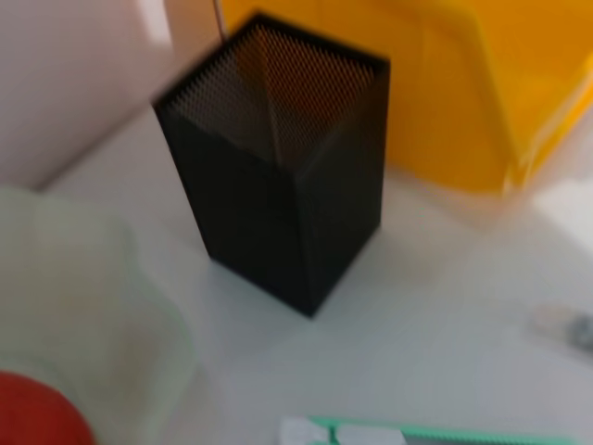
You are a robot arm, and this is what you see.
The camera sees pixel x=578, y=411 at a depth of 25.0 centimeters.
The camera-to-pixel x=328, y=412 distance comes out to 25.8 centimeters.
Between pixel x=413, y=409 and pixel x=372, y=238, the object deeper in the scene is pixel x=372, y=238.
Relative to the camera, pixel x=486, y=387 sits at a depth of 25.9 centimeters.
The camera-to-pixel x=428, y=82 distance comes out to 26.8 centimeters.
